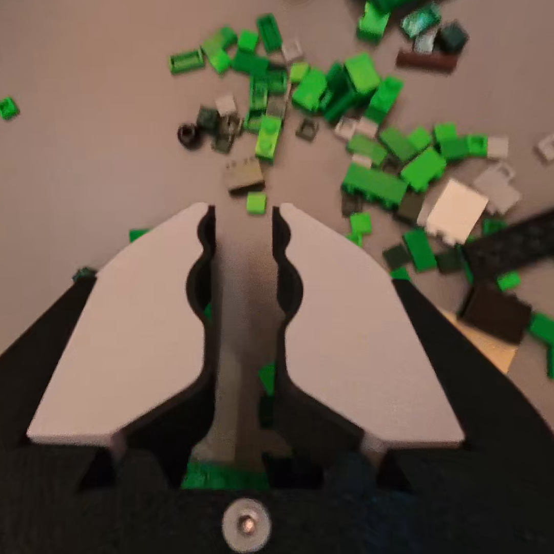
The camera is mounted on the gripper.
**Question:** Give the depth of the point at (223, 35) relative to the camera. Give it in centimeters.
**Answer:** 17.3

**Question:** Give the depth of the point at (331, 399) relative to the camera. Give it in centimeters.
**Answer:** 7.2

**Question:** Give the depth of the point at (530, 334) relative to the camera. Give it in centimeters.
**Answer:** 17.0

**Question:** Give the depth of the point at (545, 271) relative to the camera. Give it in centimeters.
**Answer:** 17.1

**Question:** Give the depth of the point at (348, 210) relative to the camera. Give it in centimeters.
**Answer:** 17.0

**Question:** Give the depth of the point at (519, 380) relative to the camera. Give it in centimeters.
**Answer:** 16.9

